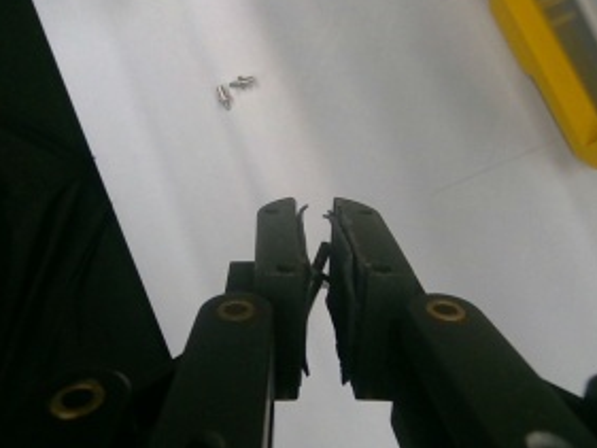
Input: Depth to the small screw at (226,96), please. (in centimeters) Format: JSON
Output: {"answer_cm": 33.1}
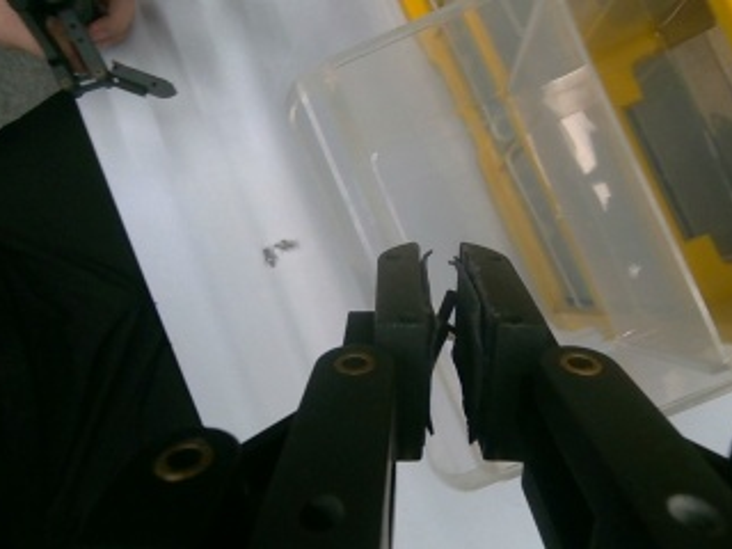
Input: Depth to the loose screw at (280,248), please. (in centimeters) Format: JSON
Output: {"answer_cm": 43.0}
